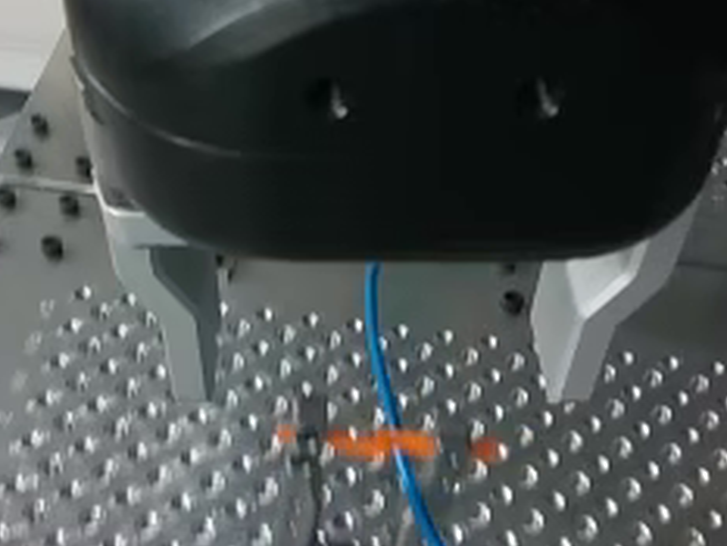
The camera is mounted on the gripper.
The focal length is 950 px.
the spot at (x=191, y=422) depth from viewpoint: 0.365 m
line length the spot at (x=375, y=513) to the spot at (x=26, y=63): 1.602 m
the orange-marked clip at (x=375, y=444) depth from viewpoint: 0.166 m
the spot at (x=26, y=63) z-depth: 1.744 m
